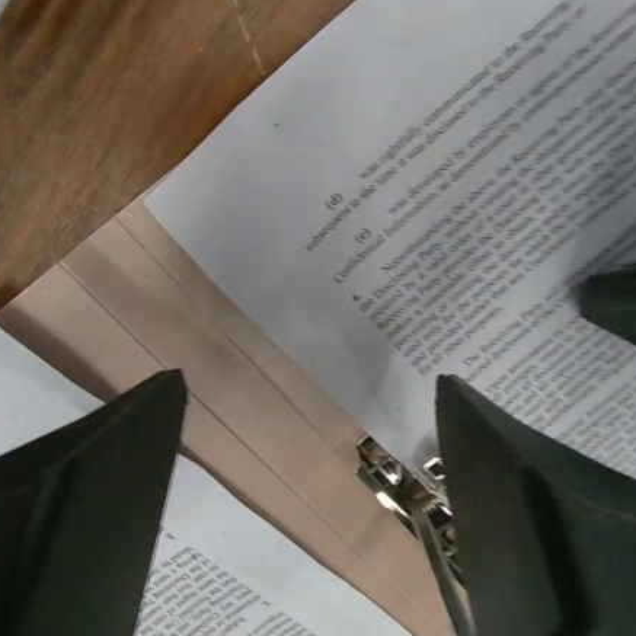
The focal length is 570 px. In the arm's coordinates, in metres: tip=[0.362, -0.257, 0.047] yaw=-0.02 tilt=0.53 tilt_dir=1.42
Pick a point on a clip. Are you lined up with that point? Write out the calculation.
Clip: at (396, 479)
Spot straight below the gripper: (305, 344)
Gap right in the image ~ 0.031 m
Gap up in the image ~ -0.052 m
Image right, in the arm's axes = (cos(yaw), sin(yaw)) = (cos(-0.02), sin(-0.02)) = (1.000, -0.020)
Image up, in the arm's axes = (-sin(yaw), cos(yaw)) = (0.020, 1.000)
Move = gap right * image right + gap up * image up = 0.031 * (1.000, -0.020) + (-0.052) * (0.020, 1.000) = (0.030, -0.053) m
Target = tip + move = (0.362, -0.257) + (0.030, -0.053) = (0.392, -0.310) m
Distance to move = sqrt(0.030**2 + (-0.053)**2) = 0.061 m
Lined up (within 0.02 m)? 0.061 >= 0.02, so no
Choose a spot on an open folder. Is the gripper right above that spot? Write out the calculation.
Open folder: at (229, 374)
Spot straight below the gripper: (305, 344)
Gap right in the image ~ -0.023 m
Gap up in the image ~ -0.009 m
Image right, in the arm's axes = (cos(yaw), sin(yaw)) = (cos(-0.02), sin(-0.02)) = (1.000, -0.020)
Image up, in the arm's axes = (-sin(yaw), cos(yaw)) = (0.020, 1.000)
Move = gap right * image right + gap up * image up = -0.023 * (1.000, -0.020) + (-0.009) * (0.020, 1.000) = (-0.023, -0.009) m
Target = tip + move = (0.362, -0.257) + (-0.023, -0.009) = (0.339, -0.266) m
Distance to move = sqrt((-0.023)**2 + (-0.009)**2) = 0.025 m
Lined up (within 0.02 m)? 0.025 >= 0.02, so no
